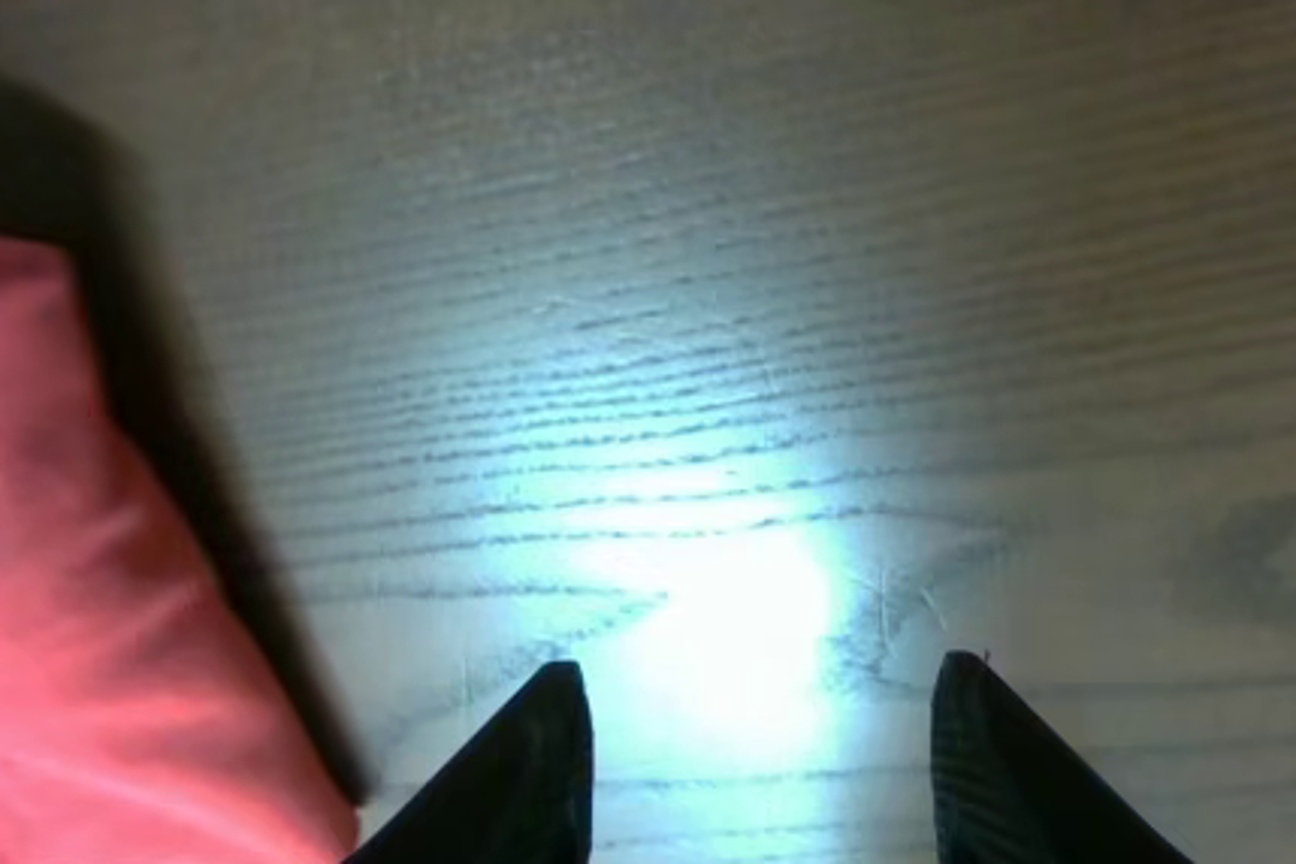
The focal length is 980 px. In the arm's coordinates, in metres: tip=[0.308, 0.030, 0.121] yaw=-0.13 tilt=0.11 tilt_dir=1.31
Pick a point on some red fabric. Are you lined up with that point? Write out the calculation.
Red fabric: at (49, 729)
Where the gripper would land: (750, 344)
Offset right in the picture ~ -0.159 m
Offset up in the picture ~ -0.081 m
Picture right, in the arm's axes = (cos(yaw), sin(yaw)) = (cos(-0.13), sin(-0.13)) = (0.992, -0.130)
Picture up, in the arm's axes = (-sin(yaw), cos(yaw)) = (0.130, 0.992)
Move = offset right * picture right + offset up * picture up = -0.159 * (0.992, -0.130) + (-0.081) * (0.130, 0.992) = (-0.168, -0.060) m
Target = tip + move = (0.308, 0.030) + (-0.168, -0.060) = (0.140, -0.030) m
Length of the move = sqrt((-0.168)**2 + (-0.060)**2) = 0.178 m
Lined up (within 0.02 m)? 0.178 >= 0.02, so no
